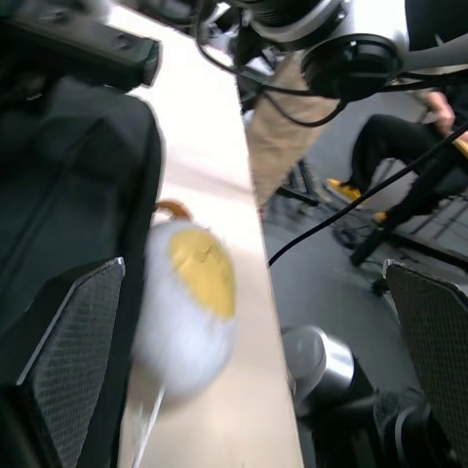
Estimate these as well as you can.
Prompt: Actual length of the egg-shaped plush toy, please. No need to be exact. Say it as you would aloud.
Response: three inches

